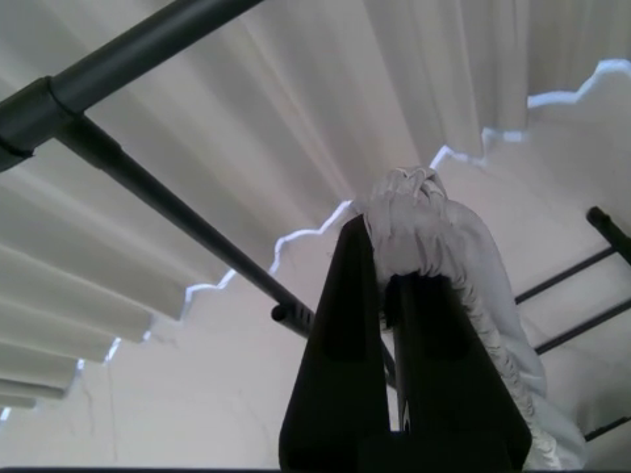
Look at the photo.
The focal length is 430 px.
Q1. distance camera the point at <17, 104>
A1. 27.0 cm or so.

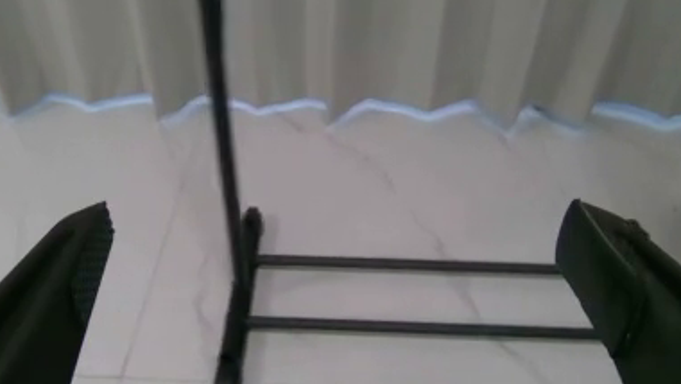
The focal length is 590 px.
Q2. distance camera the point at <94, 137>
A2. 133.9 cm or so.

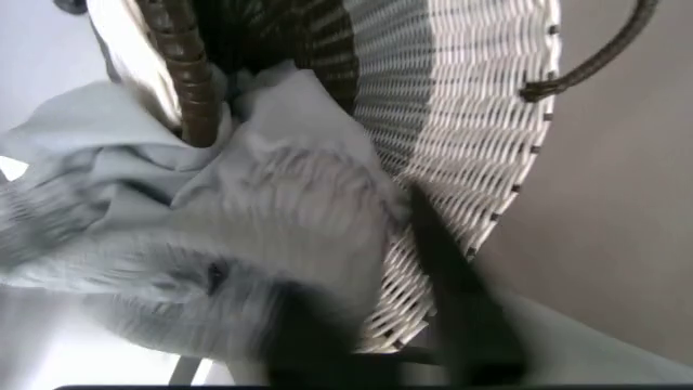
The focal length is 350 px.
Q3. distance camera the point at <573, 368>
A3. 67.0 cm or so.

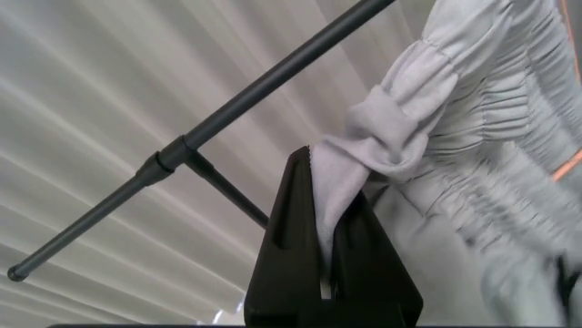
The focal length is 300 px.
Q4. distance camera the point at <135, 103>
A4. 93.3 cm or so.

